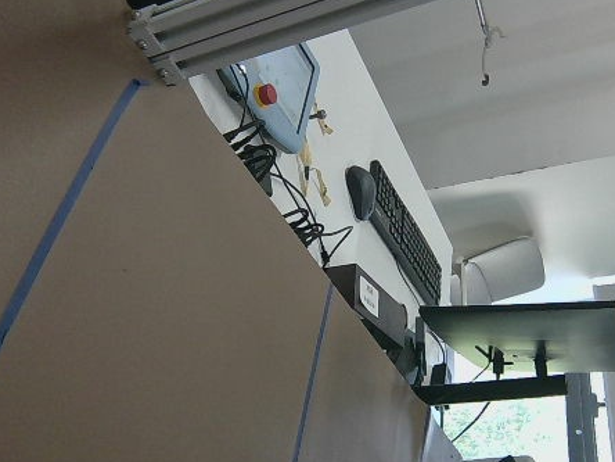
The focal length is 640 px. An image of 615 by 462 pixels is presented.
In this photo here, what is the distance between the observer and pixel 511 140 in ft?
7.99

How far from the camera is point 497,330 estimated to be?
1.11 meters

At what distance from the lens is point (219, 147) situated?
695mm

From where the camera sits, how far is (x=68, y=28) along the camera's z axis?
1.751 feet

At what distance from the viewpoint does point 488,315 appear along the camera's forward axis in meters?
1.05

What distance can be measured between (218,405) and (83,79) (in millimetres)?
317

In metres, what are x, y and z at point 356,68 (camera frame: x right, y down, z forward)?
(0.105, -0.343, 1.378)

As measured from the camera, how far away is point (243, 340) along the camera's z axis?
2.220 feet

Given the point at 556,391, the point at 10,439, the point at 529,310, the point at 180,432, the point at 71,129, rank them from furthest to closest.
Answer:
the point at 556,391 → the point at 529,310 → the point at 180,432 → the point at 71,129 → the point at 10,439

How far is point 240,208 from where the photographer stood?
0.71 metres

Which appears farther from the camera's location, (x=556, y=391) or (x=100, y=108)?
(x=556, y=391)

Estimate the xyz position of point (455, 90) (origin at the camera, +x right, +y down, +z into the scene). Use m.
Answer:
(0.600, -0.568, 2.619)

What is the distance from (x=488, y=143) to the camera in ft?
8.14

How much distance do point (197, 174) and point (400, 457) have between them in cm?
60.4

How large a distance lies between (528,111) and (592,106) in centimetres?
23.2

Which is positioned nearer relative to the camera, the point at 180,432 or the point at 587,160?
the point at 180,432

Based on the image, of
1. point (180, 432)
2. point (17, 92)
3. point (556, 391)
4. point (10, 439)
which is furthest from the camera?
point (556, 391)

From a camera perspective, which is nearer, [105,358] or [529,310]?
[105,358]

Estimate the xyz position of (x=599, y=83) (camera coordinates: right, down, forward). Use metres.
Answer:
(1.086, -0.548, 2.372)

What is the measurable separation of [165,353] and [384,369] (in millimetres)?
510

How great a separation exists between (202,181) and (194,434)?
246 millimetres

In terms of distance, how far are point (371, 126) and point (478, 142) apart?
1.22 metres

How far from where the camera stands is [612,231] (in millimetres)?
2510
